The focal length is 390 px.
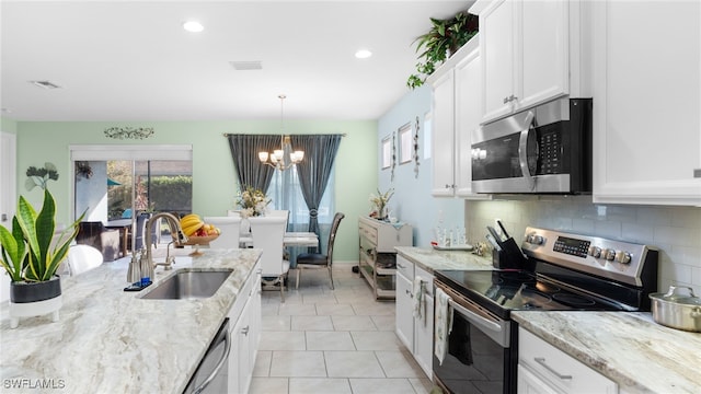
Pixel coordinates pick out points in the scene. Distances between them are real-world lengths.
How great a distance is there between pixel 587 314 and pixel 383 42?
2725mm

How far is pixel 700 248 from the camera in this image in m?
1.34

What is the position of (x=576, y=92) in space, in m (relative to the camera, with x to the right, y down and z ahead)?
(0.89, -0.41, 1.55)

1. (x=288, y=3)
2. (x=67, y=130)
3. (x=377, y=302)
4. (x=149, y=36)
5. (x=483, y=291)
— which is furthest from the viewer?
(x=67, y=130)

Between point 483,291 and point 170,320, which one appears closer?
point 170,320

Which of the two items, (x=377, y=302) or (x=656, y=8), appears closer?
(x=656, y=8)

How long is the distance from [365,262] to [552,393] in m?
4.73

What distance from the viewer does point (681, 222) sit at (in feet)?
4.63

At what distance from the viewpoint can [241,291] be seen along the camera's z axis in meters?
2.00

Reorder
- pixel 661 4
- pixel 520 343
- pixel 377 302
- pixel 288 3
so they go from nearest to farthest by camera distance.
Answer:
pixel 661 4, pixel 520 343, pixel 288 3, pixel 377 302

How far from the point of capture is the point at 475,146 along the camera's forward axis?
234 cm

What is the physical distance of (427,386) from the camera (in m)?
2.70

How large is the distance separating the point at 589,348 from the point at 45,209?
174 centimetres

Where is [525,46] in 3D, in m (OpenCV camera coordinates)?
(0.83, -0.71, 1.86)

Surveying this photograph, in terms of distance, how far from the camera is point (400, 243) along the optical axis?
4.78m

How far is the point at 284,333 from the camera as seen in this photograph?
3.70 meters

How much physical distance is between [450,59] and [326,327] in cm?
267

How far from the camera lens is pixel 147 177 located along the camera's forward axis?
6.98 metres

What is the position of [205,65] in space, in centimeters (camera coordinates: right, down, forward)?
(-148, -135, 400)

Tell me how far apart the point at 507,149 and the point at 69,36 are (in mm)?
3547

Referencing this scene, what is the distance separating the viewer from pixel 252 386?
267cm

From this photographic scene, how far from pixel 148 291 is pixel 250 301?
71cm

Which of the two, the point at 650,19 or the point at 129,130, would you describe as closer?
the point at 650,19
